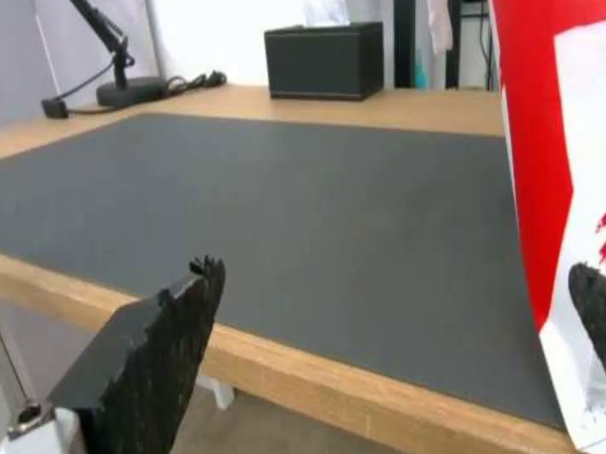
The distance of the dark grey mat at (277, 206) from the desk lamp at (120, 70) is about 27.0 inches.
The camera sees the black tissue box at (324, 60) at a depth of 29.9 inches.
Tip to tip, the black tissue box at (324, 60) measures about 9.0 inches.
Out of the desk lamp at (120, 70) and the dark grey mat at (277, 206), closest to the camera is the dark grey mat.
